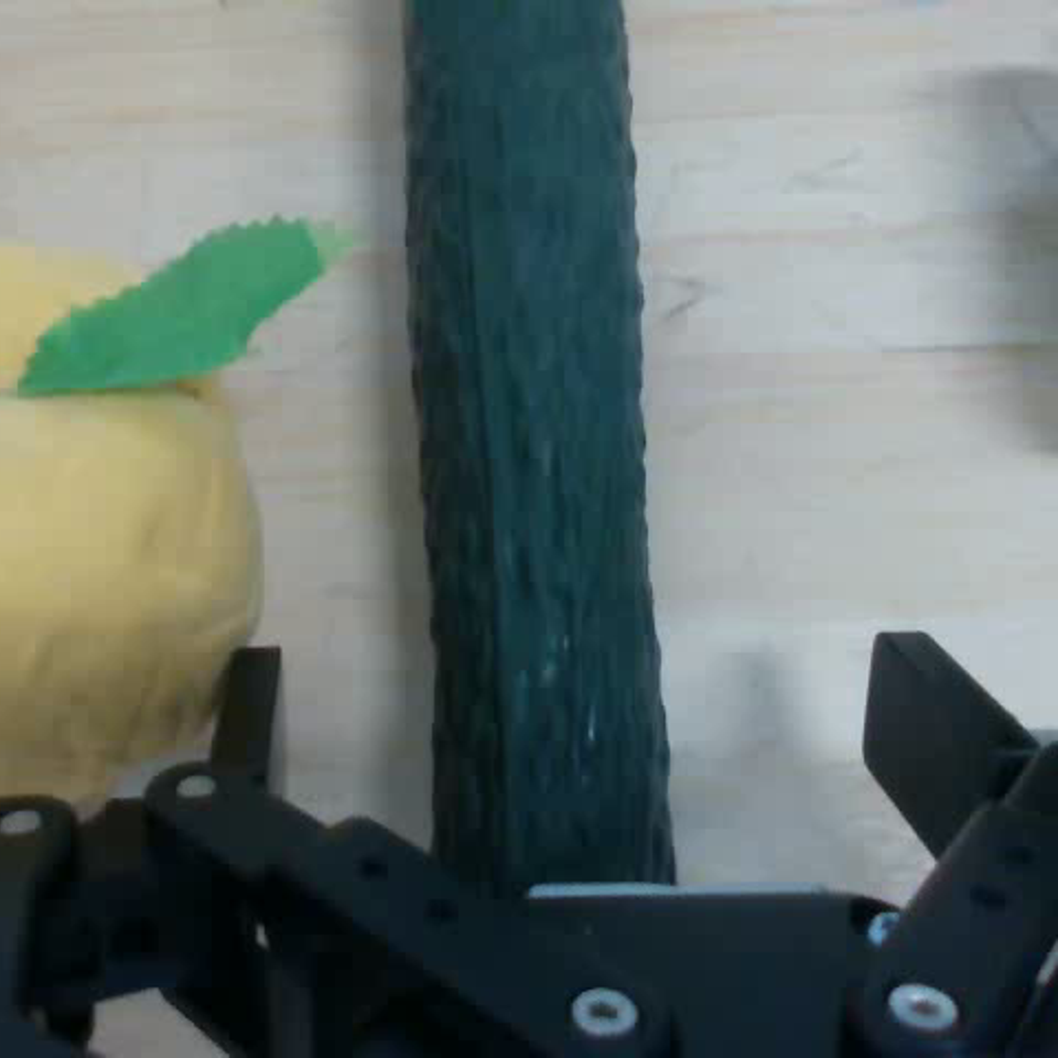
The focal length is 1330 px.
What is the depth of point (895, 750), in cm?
18.0
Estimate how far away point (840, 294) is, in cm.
23.9
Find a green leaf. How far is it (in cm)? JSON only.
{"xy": [115, 347], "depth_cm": 17.7}
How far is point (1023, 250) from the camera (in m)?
0.239
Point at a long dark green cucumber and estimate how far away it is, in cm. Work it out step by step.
Pixel: (521, 164)
Edges: (422, 449), (644, 436)
Span in pixels = sqrt((644 - 422)**2 + (449 - 436)**2) = 222 px
Physical span ~ 3.4 cm
Depth = focal length * physical span / span in pixels = 1330 * 3.4 / 222 = 20.4 cm
